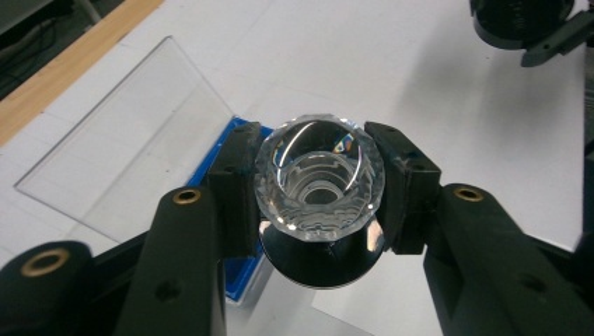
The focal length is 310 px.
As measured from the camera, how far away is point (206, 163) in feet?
0.820

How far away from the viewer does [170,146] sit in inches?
11.23

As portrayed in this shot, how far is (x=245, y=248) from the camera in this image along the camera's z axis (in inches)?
3.43

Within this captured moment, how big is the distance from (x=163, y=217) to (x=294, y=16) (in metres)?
0.362

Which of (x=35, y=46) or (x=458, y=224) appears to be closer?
(x=458, y=224)

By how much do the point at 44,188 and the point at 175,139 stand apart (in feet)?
0.412

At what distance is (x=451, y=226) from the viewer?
0.071 meters

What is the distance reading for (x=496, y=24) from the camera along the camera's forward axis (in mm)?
208

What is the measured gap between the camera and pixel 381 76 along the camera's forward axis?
0.304 meters

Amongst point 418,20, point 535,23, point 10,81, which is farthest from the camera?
point 10,81

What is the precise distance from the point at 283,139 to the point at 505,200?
0.206 metres

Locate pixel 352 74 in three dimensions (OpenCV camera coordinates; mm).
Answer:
(56, -95, 309)

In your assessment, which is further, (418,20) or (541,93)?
(418,20)

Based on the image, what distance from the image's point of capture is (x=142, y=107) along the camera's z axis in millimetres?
222

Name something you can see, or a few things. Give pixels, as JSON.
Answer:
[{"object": "clear faceted crystal knob", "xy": [320, 179]}]

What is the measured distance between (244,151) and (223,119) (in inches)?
8.50

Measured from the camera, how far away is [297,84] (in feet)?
1.017

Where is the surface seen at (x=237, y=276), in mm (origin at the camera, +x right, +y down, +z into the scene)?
(-40, 72, 202)
